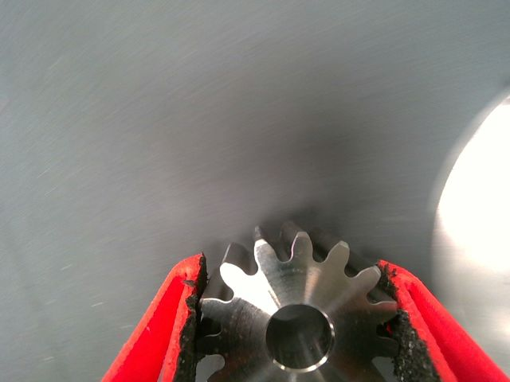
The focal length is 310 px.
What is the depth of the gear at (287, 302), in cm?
7.5
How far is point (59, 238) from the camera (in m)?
0.118
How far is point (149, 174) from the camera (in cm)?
11.2
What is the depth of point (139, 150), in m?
0.111
